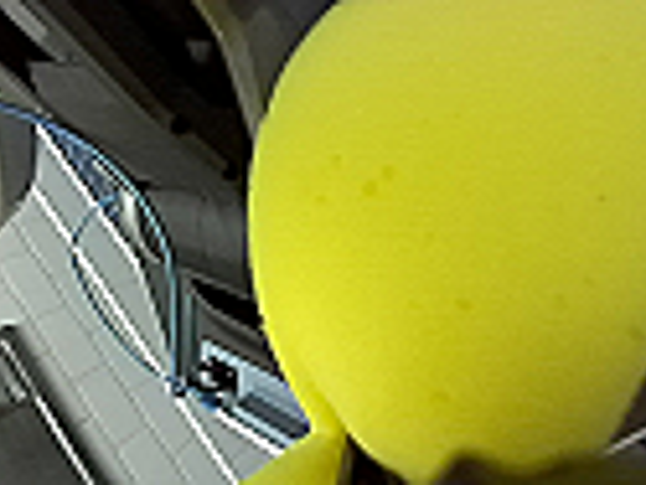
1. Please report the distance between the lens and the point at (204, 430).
105.0 cm
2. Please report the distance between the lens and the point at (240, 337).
41.4 cm
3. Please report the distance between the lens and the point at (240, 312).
39.2 cm
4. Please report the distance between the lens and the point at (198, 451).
102.2 cm
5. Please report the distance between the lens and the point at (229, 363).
43.0 cm
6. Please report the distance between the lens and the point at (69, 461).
91.4 cm
